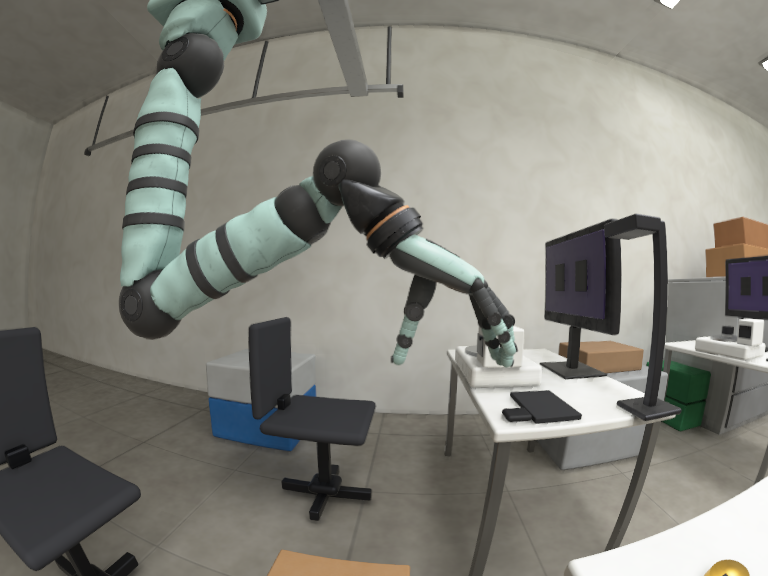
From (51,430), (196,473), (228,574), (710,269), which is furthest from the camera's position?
(710,269)

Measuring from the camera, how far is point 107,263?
3124 millimetres

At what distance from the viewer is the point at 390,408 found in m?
2.83

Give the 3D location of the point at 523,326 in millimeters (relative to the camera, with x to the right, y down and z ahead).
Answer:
(1238, 342, 2737)

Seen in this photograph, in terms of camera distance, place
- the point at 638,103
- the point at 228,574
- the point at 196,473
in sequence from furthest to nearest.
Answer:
the point at 638,103, the point at 196,473, the point at 228,574

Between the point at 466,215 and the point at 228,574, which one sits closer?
the point at 228,574

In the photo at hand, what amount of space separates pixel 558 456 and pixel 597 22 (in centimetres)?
414.9

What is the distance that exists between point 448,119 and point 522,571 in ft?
10.93

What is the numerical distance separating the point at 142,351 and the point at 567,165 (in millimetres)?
4978

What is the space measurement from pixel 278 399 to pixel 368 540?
0.80 m

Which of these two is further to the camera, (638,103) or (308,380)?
(638,103)

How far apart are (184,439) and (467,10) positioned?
465.7 cm

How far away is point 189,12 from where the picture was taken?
0.31 meters

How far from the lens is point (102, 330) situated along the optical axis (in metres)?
3.13

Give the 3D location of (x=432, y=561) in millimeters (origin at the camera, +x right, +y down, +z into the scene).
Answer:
(200, 1129, 1023)

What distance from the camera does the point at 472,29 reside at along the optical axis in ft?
9.11

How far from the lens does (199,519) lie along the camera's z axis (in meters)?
1.13

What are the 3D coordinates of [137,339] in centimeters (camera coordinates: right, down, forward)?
(-287.7, 60.1, 306.9)

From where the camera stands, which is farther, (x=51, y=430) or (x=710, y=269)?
(x=710, y=269)

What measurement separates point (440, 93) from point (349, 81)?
1440 mm

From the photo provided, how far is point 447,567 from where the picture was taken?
38.55 inches

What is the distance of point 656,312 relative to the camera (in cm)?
79.0

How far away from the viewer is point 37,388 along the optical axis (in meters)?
0.64
